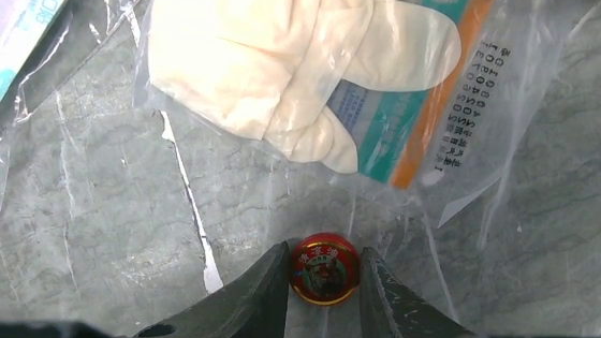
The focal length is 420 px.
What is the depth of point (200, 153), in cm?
14.5
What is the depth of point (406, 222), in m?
0.15
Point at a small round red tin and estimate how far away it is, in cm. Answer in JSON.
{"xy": [324, 269], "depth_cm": 14.6}
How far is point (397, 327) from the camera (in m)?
0.08
